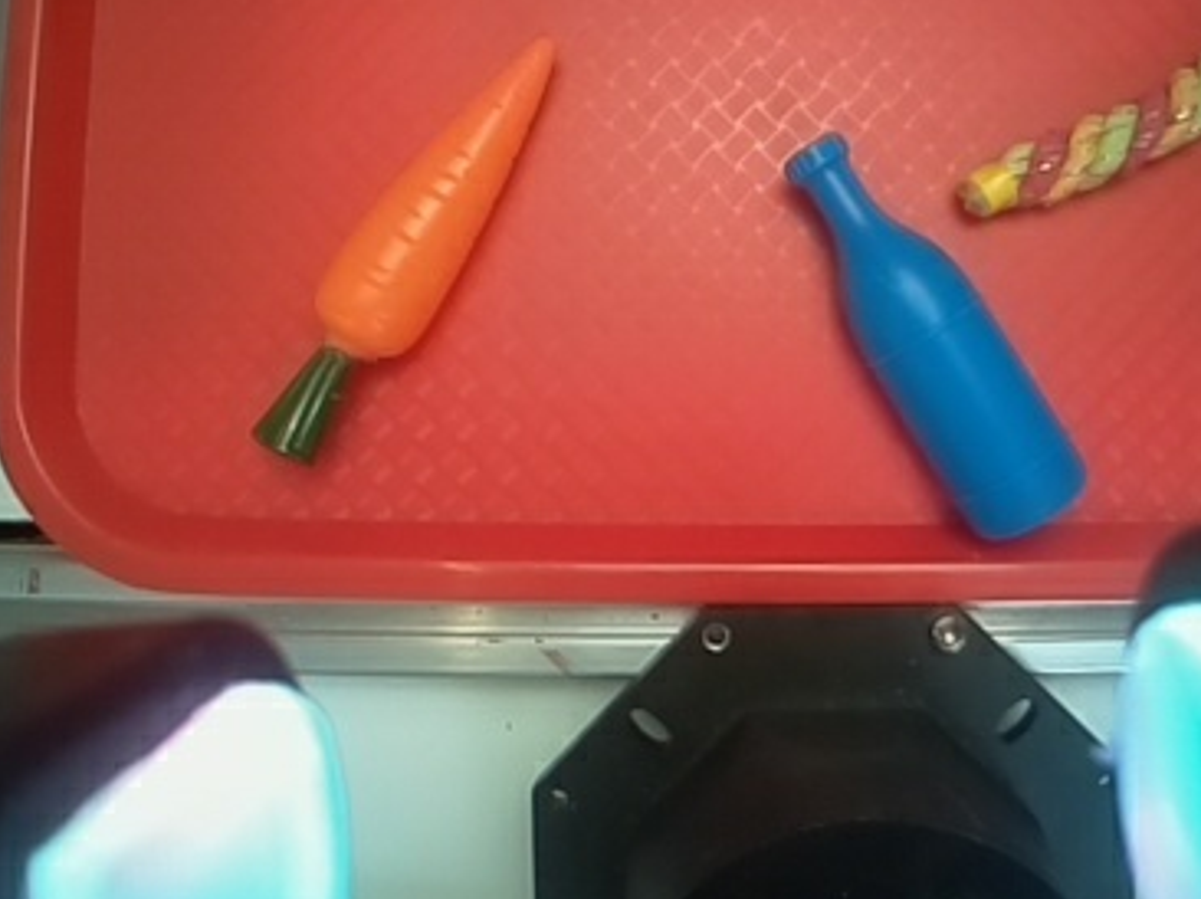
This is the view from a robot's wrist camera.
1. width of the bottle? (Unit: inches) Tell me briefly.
About 1.4 in, judging by the image.
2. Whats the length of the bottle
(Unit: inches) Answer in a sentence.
I'd guess 4.8 in.
